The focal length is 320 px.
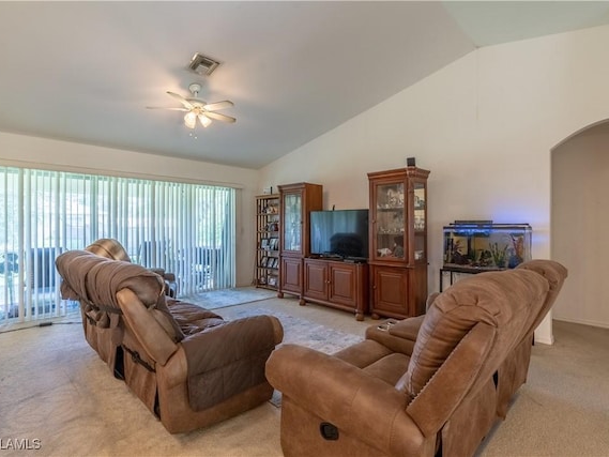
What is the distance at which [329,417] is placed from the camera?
1349 millimetres

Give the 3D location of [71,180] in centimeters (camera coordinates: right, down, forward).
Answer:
(-329, -68, 452)

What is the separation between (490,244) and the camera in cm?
360

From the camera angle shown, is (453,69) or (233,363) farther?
(453,69)

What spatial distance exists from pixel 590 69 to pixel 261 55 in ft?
10.8

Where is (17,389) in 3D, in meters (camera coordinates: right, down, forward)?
(-2.23, 1.25, 2.50)

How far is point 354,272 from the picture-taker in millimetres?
4388

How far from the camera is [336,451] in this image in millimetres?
1397

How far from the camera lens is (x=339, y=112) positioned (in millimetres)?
4808

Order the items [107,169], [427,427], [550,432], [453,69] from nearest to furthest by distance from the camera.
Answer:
[427,427] → [550,432] → [453,69] → [107,169]

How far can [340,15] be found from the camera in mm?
2862

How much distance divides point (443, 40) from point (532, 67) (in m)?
1.02

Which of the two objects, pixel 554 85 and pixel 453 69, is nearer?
pixel 554 85

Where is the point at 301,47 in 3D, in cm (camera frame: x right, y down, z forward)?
(-3, -183, 320)

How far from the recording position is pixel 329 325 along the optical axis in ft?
13.0

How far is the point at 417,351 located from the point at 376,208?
3161 mm

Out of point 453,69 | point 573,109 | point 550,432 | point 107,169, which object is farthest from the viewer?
point 107,169

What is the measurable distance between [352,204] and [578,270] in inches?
121

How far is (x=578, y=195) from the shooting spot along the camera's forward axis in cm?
400

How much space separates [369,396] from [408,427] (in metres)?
0.17

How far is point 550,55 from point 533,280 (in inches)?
129

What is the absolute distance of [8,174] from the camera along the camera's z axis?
409 cm

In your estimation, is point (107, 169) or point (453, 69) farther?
point (107, 169)
